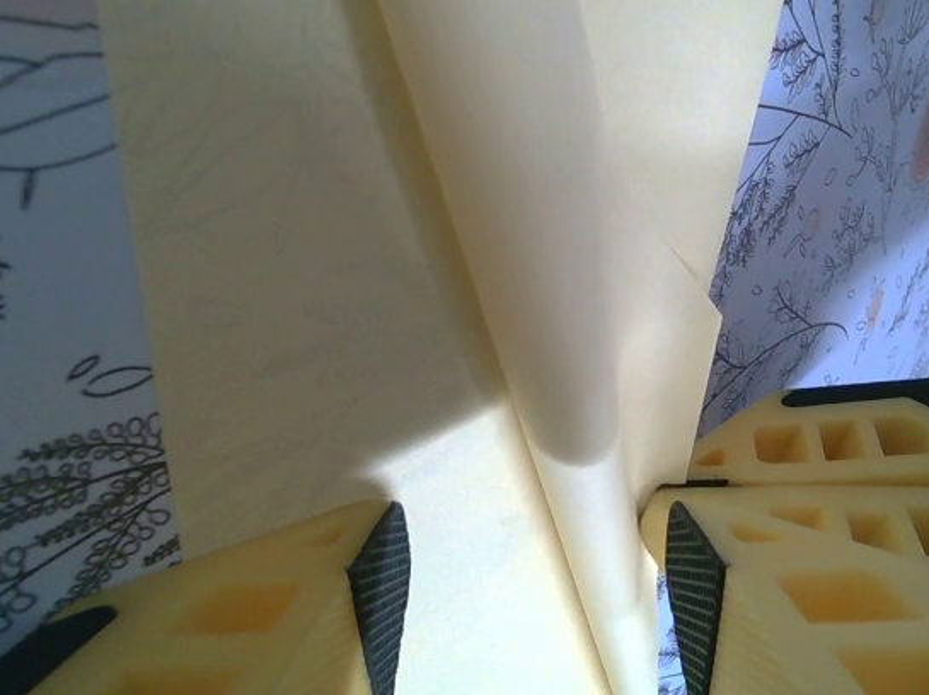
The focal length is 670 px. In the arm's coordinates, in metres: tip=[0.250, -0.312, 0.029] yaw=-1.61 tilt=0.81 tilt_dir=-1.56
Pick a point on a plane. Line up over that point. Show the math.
Plane: at (399, 218)
Going straight down, the gripper lands at: (464, 480)
Gap right in the image ≈ -0.008 m
Gap up in the image ≈ 0.045 m
Image right, in the arm's axes = (cos(yaw), sin(yaw)) = (cos(-1.61), sin(-1.61)) = (-0.039, -0.999)
Image up, in the arm's axes = (-sin(yaw), cos(yaw)) = (0.999, -0.039)
Move = gap right · image right + gap up · image up = -0.008 · (-0.039, -0.999) + 0.045 · (0.999, -0.039) = (0.045, 0.006) m
New position = tip + move = (0.250, -0.312) + (0.045, 0.006) = (0.295, -0.306) m
Distance to move = √(0.045² + 0.006²) = 0.045 m
Lined up before moving (within 0.02 m)? 0.045 ≥ 0.02, so no
